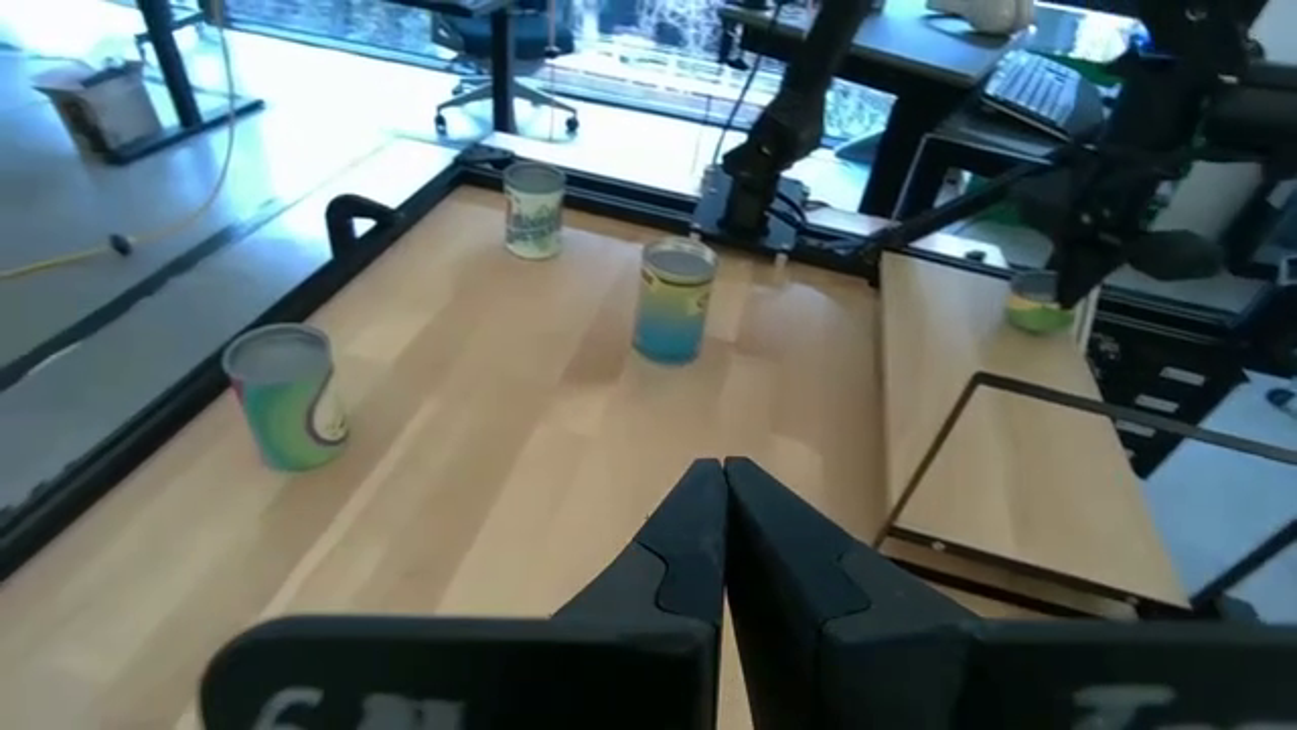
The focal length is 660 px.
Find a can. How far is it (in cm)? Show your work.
Location: (276, 361)
Edge pixels: (270, 325), (301, 470)
Apparent size = sqrt((301 - 270)^2 + (470 - 325)^2) = 148 px
True size: about 10.4 cm
Distance from the camera = focal length * true size / apparent size = 660 * 10.4 / 148 = 46.4 cm
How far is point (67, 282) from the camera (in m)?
1.885
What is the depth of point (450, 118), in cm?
306.8
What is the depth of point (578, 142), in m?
2.903
